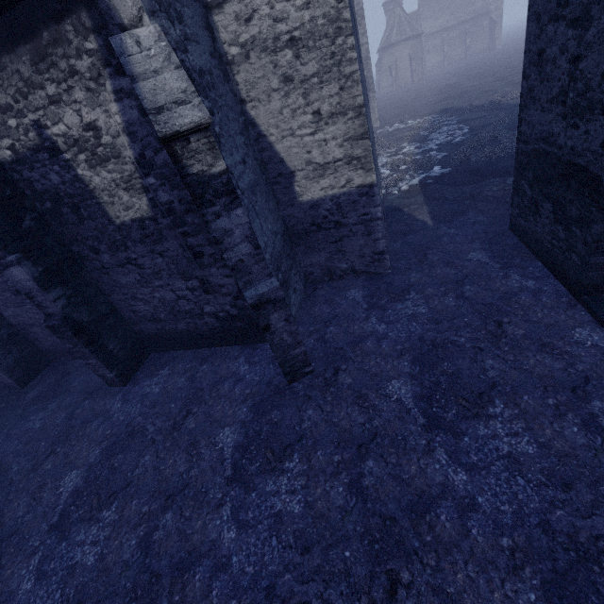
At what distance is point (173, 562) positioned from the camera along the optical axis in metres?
4.29

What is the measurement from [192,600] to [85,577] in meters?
1.92

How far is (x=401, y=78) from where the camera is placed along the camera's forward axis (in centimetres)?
5847

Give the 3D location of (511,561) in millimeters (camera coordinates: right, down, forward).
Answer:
(2302, 2840, 3311)

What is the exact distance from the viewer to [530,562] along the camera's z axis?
3.26 m

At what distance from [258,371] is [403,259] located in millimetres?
5296

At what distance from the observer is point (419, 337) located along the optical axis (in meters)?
6.29

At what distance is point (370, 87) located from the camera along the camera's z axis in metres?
28.0

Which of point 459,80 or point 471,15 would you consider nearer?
point 459,80

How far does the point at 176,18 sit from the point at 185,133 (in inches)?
102

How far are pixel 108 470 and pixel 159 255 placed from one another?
4427mm

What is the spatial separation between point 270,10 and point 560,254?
7365 mm

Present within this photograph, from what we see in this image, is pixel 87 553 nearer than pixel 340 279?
Yes

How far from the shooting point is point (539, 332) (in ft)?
18.1

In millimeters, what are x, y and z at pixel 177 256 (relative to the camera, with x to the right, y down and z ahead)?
(-2674, -986, 6508)

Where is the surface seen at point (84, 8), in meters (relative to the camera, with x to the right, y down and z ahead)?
(-3.02, -4.08, 4.19)

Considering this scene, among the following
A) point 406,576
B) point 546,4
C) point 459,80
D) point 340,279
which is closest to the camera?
point 406,576

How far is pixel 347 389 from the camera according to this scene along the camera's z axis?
577 cm

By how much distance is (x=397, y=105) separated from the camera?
38.5 m

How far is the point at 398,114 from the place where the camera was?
104ft

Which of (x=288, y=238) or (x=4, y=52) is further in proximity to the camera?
(x=288, y=238)

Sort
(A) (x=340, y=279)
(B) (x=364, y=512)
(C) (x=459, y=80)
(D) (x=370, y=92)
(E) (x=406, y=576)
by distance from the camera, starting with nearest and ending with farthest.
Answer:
(E) (x=406, y=576) < (B) (x=364, y=512) < (A) (x=340, y=279) < (D) (x=370, y=92) < (C) (x=459, y=80)

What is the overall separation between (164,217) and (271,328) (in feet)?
10.2
